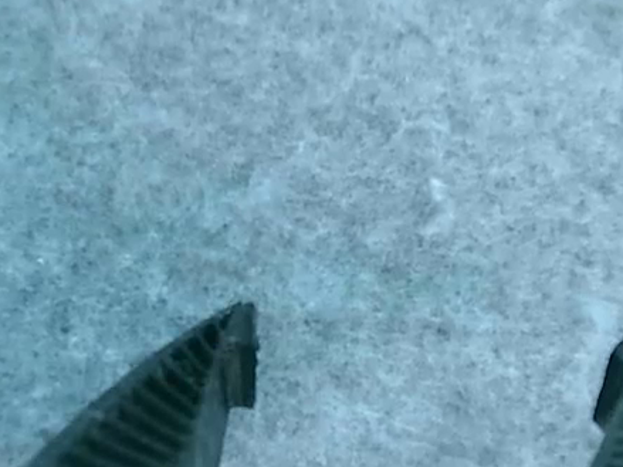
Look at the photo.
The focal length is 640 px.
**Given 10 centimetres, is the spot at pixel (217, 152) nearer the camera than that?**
Nope

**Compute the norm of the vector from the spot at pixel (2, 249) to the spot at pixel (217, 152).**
4.7 centimetres

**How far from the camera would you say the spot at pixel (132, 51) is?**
13.5 centimetres

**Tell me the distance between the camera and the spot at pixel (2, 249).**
12.9 centimetres

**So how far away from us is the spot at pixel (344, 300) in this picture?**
13.7 centimetres

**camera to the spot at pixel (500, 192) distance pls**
14.2 centimetres

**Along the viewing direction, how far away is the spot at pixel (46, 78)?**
13.3 centimetres

